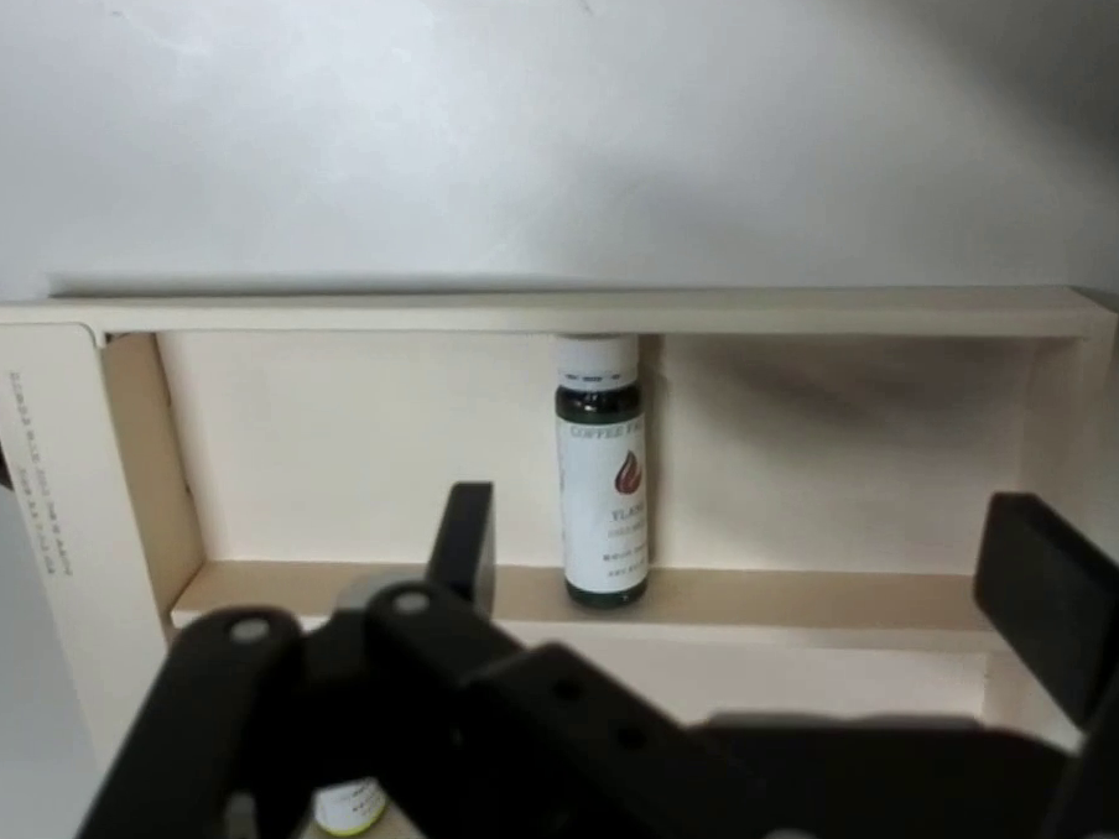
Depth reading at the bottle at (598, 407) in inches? 9.2 in.
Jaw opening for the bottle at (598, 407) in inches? 0.9 in.
